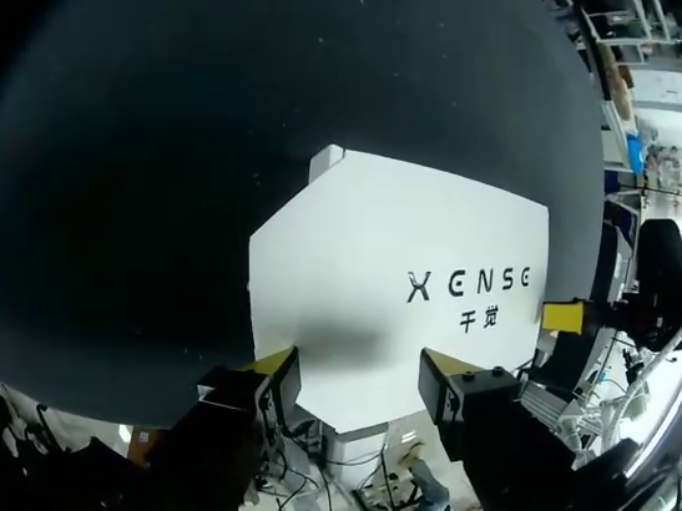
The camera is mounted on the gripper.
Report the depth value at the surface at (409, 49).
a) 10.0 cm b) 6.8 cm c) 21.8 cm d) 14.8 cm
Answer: d)
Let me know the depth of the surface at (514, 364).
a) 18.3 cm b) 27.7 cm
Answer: a)
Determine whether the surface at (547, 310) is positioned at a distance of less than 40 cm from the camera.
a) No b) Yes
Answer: b)
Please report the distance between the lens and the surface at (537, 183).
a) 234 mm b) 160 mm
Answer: a)
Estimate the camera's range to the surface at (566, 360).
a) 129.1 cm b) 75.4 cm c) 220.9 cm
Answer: b)
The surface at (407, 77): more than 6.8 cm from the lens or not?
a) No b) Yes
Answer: b)
